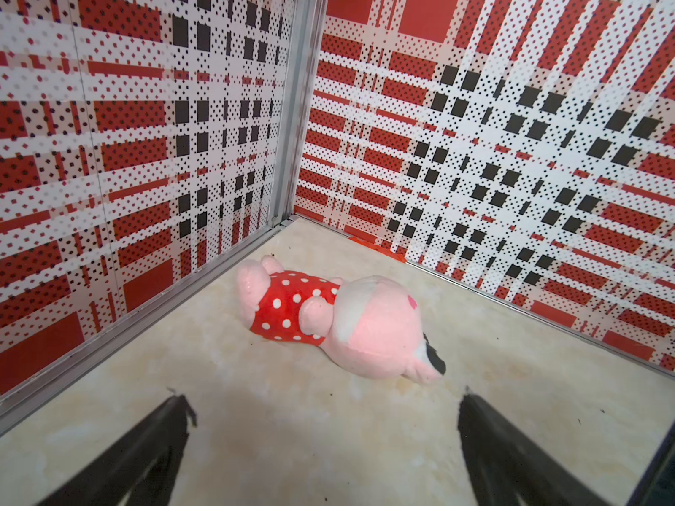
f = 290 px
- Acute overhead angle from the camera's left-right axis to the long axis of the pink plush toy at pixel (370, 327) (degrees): 19
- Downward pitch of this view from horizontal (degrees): 31
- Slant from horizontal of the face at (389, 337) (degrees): 49
